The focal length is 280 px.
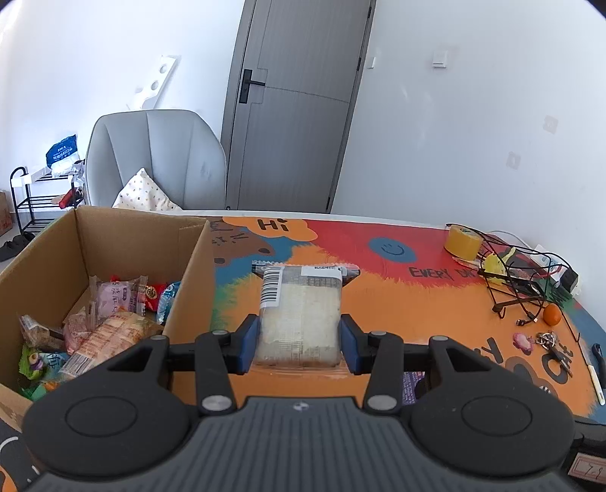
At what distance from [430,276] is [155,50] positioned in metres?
1.90

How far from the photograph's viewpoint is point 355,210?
1.81m

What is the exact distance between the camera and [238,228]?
1.514 feet

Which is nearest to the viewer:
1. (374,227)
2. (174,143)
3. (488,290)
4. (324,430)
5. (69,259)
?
(324,430)

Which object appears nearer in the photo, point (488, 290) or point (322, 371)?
point (322, 371)

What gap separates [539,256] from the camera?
58.7cm

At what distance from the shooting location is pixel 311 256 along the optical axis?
1.390 ft

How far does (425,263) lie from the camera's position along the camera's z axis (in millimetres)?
475

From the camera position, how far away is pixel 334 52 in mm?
1542

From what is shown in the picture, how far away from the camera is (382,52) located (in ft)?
4.54

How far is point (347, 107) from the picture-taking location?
5.860 feet

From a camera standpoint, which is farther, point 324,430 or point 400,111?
point 400,111

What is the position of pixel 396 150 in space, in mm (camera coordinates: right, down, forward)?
(515, -549, 1364)

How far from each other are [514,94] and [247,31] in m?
1.53

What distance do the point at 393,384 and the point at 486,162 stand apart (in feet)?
3.50

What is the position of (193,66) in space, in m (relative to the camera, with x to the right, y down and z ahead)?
(-0.662, -1.172, 1.380)

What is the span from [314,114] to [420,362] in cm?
194.5

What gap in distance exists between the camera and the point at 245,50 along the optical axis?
1.41 meters

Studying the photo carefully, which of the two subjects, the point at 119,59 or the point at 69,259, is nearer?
the point at 69,259

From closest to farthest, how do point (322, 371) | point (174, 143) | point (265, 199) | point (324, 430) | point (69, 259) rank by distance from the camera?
point (324, 430) < point (322, 371) < point (69, 259) < point (174, 143) < point (265, 199)

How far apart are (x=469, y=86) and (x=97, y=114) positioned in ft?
6.85

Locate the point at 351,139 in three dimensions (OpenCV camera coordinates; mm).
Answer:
(362, -803, 1843)

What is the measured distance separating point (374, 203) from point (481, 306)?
1.28 metres
